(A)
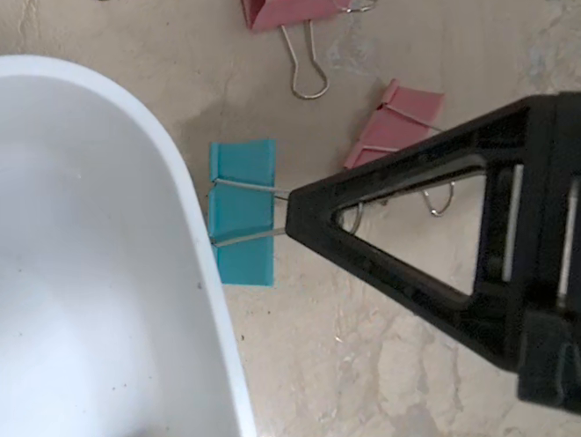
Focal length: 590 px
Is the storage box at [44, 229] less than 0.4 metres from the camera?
yes

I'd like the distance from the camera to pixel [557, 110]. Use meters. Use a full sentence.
The depth of pixel [557, 110] is 0.166 metres.

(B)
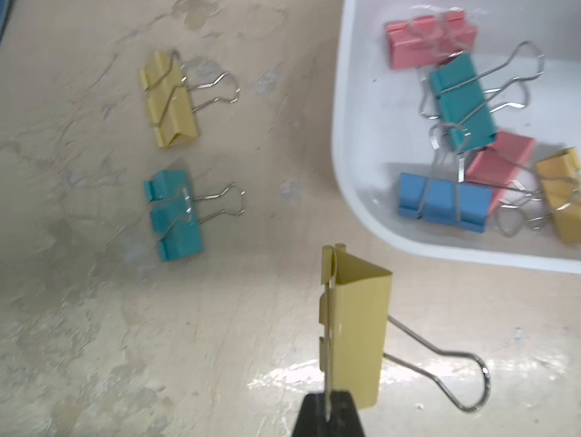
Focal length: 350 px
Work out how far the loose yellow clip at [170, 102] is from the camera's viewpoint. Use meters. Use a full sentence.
The estimated depth of the loose yellow clip at [170, 102] from the camera is 0.229 metres.

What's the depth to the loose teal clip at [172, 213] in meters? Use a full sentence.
The range from the camera to the loose teal clip at [172, 213] is 0.225 metres.

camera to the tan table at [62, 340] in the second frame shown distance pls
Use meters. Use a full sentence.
Relative to the camera, the tan table at [62, 340] in the second frame shown sits at a depth of 0.244 metres.

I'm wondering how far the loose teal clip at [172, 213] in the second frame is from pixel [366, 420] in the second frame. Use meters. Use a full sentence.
The 3D distance between pixel [366, 420] in the second frame and the loose teal clip at [172, 213] in the second frame comes to 0.168 metres.

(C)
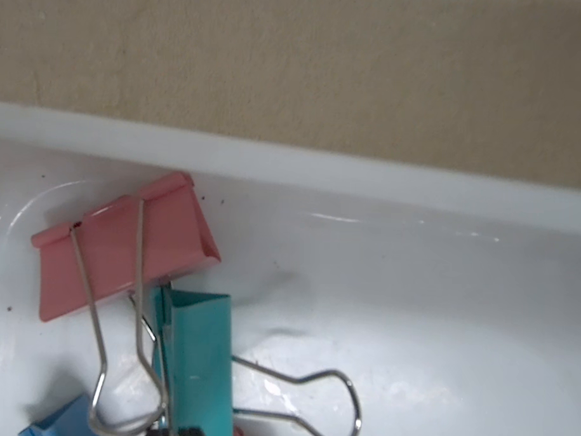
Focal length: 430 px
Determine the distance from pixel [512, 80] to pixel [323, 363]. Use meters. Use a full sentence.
The actual distance between pixel [512, 80] and pixel [323, 363] is close to 0.087 metres.

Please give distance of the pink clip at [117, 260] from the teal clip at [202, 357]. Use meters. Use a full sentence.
A straight line from the pink clip at [117, 260] to the teal clip at [202, 357] would be 0.033 metres long.

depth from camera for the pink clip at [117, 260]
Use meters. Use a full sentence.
The pink clip at [117, 260] sits 0.107 metres from the camera.

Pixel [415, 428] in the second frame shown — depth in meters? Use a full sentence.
The camera is separated from pixel [415, 428] in the second frame shown by 0.215 metres.

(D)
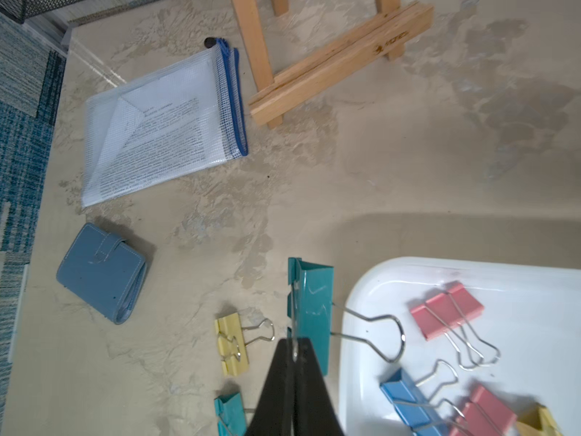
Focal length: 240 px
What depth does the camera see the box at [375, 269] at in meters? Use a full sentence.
Seen from the camera, the box at [375, 269] lies at a depth of 0.174 metres.

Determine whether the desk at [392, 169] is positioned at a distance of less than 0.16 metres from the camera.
no

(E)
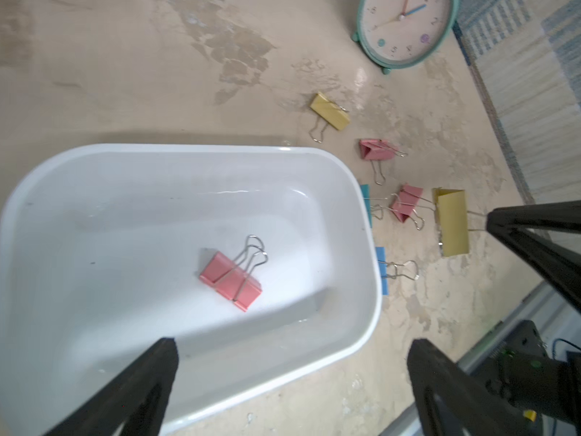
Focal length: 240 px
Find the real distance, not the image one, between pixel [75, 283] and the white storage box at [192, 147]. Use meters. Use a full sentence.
A straight line from pixel [75, 283] to the white storage box at [192, 147] would be 0.119 metres long.

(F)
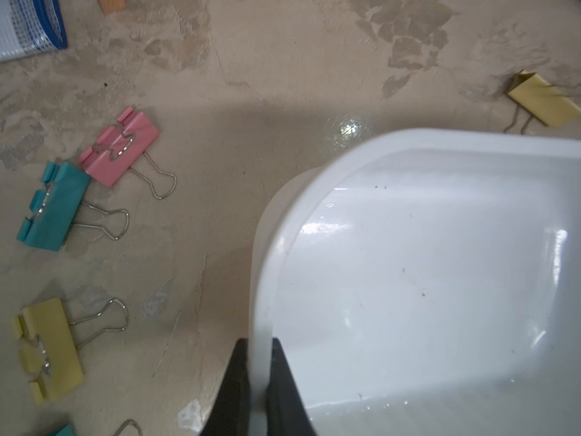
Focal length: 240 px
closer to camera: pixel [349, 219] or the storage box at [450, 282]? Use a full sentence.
Between pixel [349, 219] and the storage box at [450, 282], the one more in the foreground is pixel [349, 219].

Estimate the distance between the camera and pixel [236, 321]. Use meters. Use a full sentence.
The range from the camera to pixel [236, 321] is 0.158 metres.

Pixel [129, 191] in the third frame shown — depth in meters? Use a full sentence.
The range from the camera to pixel [129, 191] in the third frame shown is 0.113 metres.

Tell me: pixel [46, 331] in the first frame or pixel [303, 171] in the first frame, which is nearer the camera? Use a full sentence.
Between pixel [46, 331] in the first frame and pixel [303, 171] in the first frame, the lens is nearest to pixel [46, 331] in the first frame.

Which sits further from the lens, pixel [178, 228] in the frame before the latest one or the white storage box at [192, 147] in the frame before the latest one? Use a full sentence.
For the white storage box at [192, 147] in the frame before the latest one versus pixel [178, 228] in the frame before the latest one, the deeper object is pixel [178, 228] in the frame before the latest one.

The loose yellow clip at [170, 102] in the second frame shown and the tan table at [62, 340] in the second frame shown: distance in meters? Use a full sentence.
The distance of the loose yellow clip at [170, 102] in the second frame shown from the tan table at [62, 340] in the second frame shown is about 0.156 metres.

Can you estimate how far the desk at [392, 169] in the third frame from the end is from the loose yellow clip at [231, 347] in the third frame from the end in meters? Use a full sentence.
The estimated distance from the desk at [392, 169] in the third frame from the end to the loose yellow clip at [231, 347] in the third frame from the end is 0.228 metres.

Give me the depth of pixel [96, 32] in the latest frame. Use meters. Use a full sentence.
Pixel [96, 32] in the latest frame has a depth from the camera of 0.157 metres.

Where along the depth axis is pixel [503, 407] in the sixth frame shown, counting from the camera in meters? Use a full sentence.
Pixel [503, 407] in the sixth frame shown sits 0.186 metres from the camera.

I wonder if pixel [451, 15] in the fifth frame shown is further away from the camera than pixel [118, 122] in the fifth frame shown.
yes

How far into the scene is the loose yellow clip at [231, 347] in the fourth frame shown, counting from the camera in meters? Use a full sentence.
The loose yellow clip at [231, 347] in the fourth frame shown appears at a camera distance of 0.241 metres.

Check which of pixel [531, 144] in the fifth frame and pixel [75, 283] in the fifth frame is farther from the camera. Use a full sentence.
Of pixel [531, 144] in the fifth frame and pixel [75, 283] in the fifth frame, the camera is farther from pixel [531, 144] in the fifth frame.

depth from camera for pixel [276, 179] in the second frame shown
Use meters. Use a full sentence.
The distance from the camera to pixel [276, 179] in the second frame shown is 0.228 metres.

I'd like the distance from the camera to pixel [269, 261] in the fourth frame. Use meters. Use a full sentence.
In camera coordinates, pixel [269, 261] in the fourth frame has a depth of 0.255 metres.

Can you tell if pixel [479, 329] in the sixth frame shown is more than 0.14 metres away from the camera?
yes

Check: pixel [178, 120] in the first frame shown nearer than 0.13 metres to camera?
no

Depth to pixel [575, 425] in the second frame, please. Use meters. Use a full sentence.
As far as I can tell, pixel [575, 425] in the second frame is 0.204 metres from the camera.

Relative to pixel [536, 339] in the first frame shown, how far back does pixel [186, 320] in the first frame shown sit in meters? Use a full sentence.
Seen from the camera, pixel [186, 320] in the first frame shown lies further off than pixel [536, 339] in the first frame shown by about 0.029 metres.

